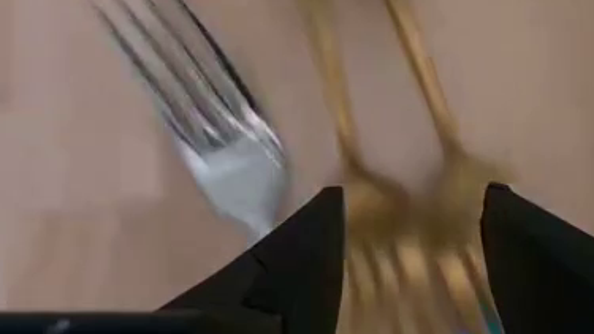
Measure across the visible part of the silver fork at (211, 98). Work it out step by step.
True span ≈ 2.4 cm
Edge pixels: (167, 125), (241, 82)
Apparent span = √((241 − 167)² + (125 − 82)²) = 86 px
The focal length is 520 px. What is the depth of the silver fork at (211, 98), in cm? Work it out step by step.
Depth = focal length × true span / apparent span = 520 × 2.4 / 86 = 14.5 cm
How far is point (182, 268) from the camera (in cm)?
13.9
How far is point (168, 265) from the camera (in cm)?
13.9
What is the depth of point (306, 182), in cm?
14.1
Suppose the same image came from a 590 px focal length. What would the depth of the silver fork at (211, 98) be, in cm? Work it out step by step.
Depth = focal length × true span / apparent span = 590 × 2.4 / 86 = 16.5 cm
